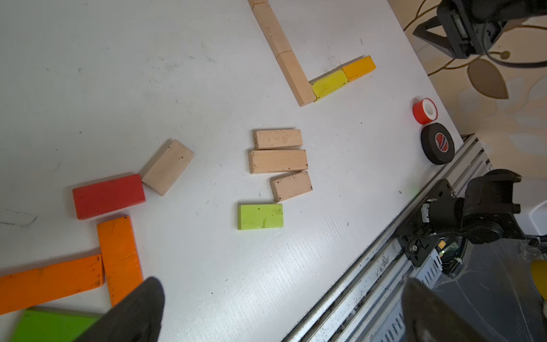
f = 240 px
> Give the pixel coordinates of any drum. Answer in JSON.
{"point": null}
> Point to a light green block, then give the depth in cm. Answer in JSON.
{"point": [260, 216], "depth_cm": 31.9}
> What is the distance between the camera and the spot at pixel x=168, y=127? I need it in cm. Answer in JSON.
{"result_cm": 30.8}
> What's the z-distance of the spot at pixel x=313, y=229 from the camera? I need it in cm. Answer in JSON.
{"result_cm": 36.3}
